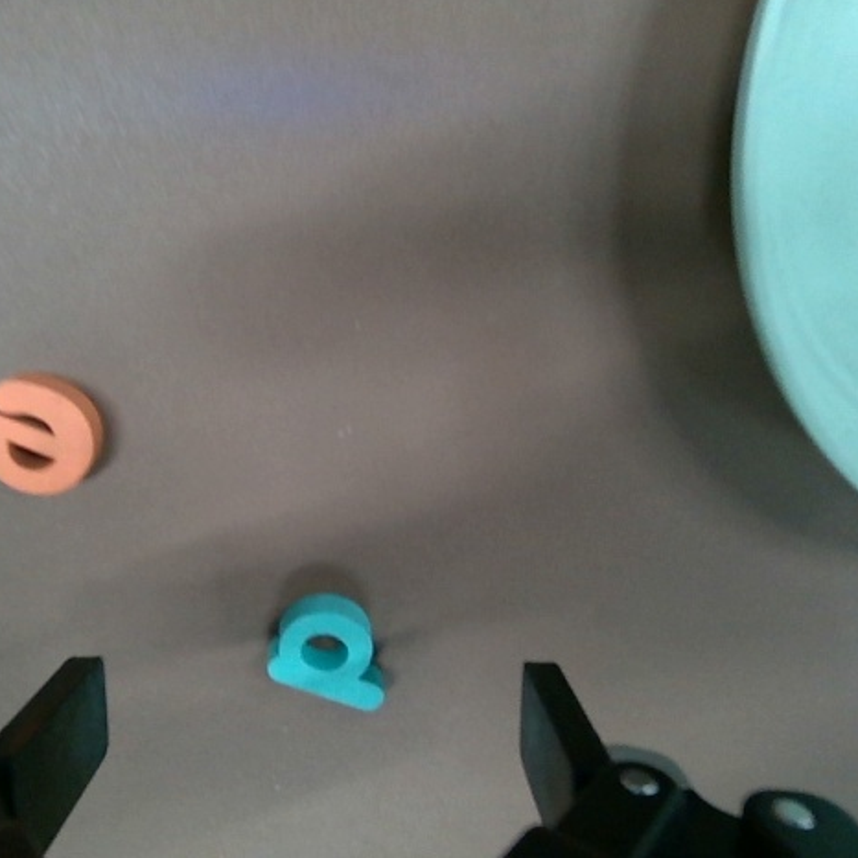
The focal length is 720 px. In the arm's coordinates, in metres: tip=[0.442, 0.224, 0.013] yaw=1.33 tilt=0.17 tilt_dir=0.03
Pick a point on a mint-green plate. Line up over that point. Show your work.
Mint-green plate: pixel (844, 129)
Spot straight below the gripper: (320, 642)
Offset right in the picture ~ 0.113 m
Offset up in the picture ~ 0.119 m
Picture right, in the arm's axes = (cos(yaw), sin(yaw)) = (cos(1.33), sin(1.33)) = (0.238, 0.971)
Picture up, in the arm's axes = (-sin(yaw), cos(yaw)) = (-0.971, 0.238)
Move = offset right * picture right + offset up * picture up = 0.113 * (0.238, 0.971) + 0.119 * (-0.971, 0.238) = (-0.089, 0.138) m
Goal = tip + move = (0.442, 0.224) + (-0.089, 0.138) = (0.353, 0.362) m
Distance to move = sqrt((-0.089)**2 + 0.138**2) = 0.164 m
Lined up before the move (within 0.02 m)? 0.164 >= 0.02, so no
